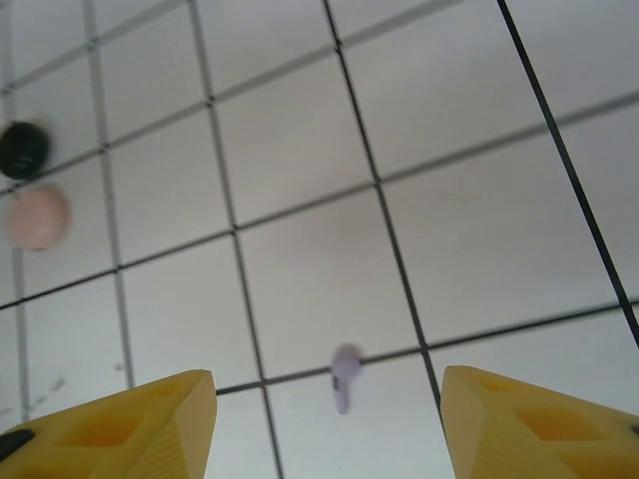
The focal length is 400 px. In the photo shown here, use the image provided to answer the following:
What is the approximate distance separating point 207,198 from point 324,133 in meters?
0.093

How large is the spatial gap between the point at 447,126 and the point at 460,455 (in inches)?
7.67

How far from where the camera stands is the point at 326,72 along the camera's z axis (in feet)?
0.860

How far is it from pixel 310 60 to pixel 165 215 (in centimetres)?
14.9

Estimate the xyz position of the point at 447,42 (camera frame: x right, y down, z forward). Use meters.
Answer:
(0.079, -0.123, 0.240)

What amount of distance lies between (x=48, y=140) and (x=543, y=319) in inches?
15.42

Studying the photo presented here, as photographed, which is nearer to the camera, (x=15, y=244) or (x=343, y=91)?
(x=343, y=91)

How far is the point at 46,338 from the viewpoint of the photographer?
0.301 m

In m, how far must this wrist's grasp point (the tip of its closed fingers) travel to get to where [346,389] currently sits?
0.142

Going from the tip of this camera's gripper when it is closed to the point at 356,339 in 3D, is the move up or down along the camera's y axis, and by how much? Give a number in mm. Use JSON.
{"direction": "down", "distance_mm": 21}

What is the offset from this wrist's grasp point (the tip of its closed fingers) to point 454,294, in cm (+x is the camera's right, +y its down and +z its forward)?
(7.2, -0.6, 12.3)

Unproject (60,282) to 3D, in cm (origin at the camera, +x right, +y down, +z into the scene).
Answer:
(-20.2, 3.1, 30.5)

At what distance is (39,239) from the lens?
299 mm

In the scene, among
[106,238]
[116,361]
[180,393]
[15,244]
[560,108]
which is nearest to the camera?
[180,393]

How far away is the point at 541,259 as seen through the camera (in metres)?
0.206

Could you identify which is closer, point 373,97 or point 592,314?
point 592,314

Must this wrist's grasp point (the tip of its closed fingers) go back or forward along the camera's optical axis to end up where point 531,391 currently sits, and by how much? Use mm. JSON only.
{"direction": "back", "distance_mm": 18}

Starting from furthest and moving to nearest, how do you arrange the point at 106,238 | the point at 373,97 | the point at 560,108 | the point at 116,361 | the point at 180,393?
the point at 106,238 > the point at 116,361 > the point at 373,97 > the point at 560,108 > the point at 180,393

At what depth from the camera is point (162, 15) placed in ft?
1.038

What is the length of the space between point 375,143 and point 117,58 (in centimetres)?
23.6

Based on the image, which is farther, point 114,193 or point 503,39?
point 114,193

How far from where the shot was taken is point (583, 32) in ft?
0.712

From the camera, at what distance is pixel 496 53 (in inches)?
9.04

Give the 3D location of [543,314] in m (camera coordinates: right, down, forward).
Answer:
(0.115, 0.037, 0.201)

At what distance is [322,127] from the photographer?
257mm

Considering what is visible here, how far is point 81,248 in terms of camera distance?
0.997ft
